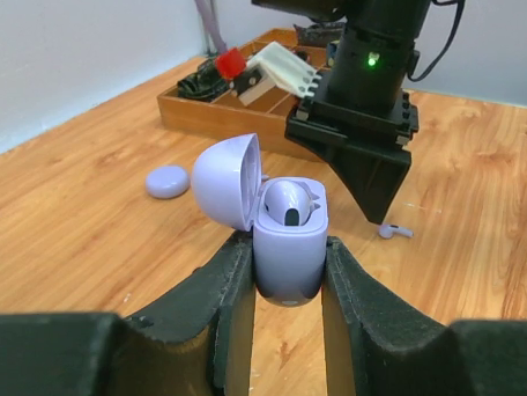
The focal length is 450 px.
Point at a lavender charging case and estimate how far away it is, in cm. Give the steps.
Position in the image: (229, 191)
Edge pixels: (223, 142), (322, 282)
Apparent span = √((322 - 223)² + (282 - 142)²) = 171 px
Physical span ≈ 4.8 cm
Distance = focal length × physical span / apparent span = 450 × 4.8 / 171 = 12.6 cm
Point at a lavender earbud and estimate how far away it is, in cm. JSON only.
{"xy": [288, 200], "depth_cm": 12.9}
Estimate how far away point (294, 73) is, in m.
0.365
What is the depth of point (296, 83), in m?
0.355
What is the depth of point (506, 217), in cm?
44.9
